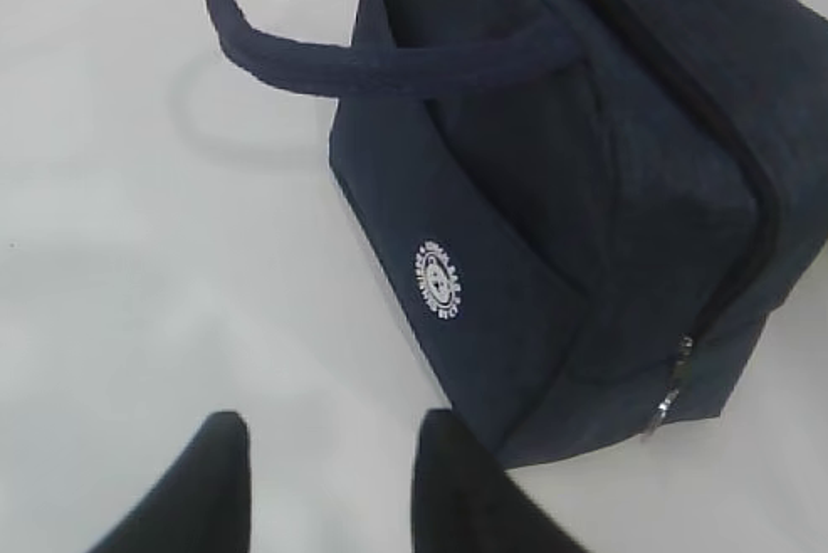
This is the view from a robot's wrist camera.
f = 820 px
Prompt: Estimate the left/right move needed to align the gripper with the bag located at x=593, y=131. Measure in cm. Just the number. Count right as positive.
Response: 8.4

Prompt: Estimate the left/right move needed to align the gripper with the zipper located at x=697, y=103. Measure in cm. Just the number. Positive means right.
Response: 12.0

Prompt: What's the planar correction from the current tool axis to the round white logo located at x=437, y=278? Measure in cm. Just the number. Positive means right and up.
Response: (4.9, -6.6)

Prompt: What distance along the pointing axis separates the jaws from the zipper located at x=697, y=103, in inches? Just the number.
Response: 6.6

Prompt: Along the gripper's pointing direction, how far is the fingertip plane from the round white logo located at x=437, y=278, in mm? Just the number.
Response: 227

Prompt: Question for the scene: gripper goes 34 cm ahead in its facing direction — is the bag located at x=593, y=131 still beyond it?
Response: no

